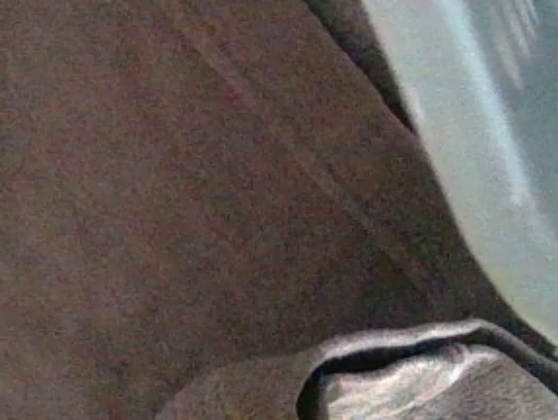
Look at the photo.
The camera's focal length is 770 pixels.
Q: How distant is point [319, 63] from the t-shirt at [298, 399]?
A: 0.071 m.
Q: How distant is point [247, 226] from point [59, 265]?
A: 0.047 m.
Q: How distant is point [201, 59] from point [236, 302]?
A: 0.051 m.
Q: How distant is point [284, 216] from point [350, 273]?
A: 0.017 m.
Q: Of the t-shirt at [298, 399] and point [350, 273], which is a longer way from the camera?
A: Point [350, 273].
